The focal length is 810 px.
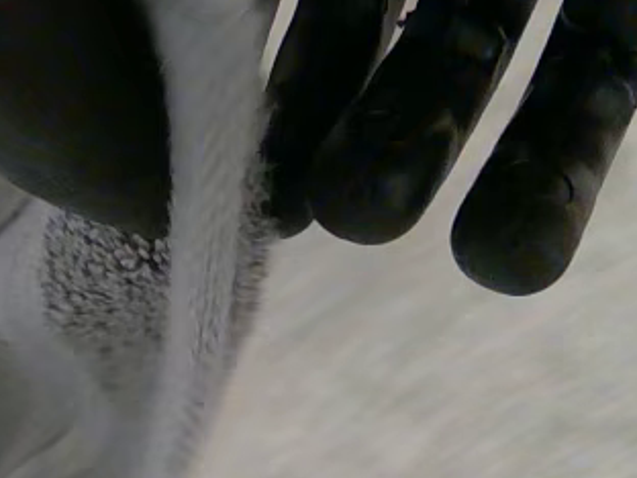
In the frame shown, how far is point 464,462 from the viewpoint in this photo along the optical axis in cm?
55.0

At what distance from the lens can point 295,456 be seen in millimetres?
595

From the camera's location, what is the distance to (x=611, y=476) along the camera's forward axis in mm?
515

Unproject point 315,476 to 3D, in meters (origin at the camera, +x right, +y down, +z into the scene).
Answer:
(-0.002, 0.176, 0.587)

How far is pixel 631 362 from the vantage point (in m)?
0.520

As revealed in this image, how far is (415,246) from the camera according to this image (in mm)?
580

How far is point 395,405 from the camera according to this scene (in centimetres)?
57.2

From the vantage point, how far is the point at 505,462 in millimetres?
540

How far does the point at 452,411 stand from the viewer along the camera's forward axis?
0.557m

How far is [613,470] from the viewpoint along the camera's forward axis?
51.5cm

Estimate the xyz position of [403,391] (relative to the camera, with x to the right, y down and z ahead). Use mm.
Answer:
(60, 108, 571)

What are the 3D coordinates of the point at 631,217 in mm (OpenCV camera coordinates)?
(200, -13, 531)
